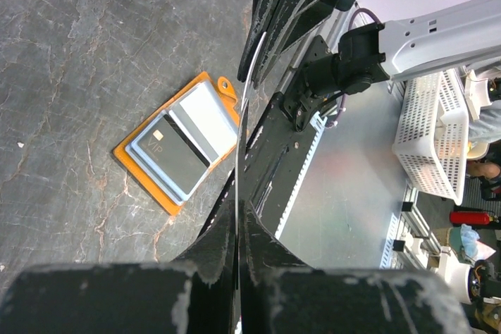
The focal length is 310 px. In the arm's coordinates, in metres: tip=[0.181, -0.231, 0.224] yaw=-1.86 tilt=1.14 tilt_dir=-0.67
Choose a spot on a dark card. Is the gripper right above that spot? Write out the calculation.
Dark card: pixel (174, 156)
Where the gripper would land: (107, 203)
Error right in the image ≈ 0.069 m
Error up in the image ≈ 0.054 m
Image right, in the arm's axes = (cos(yaw), sin(yaw)) = (cos(-1.86), sin(-1.86)) = (-0.285, -0.958)
Image up, in the arm's axes = (-sin(yaw), cos(yaw)) = (0.958, -0.285)
Move = error right · image right + error up · image up = 0.069 · (-0.285, -0.958) + 0.054 · (0.958, -0.285) = (0.032, -0.081) m
New position = tip + move = (0.181, -0.231) + (0.032, -0.081) = (0.213, -0.312) m
Distance to move = √(0.032² + (-0.081)²) = 0.087 m
Lined up (within 0.02 m)? 0.087 ≥ 0.02, so no
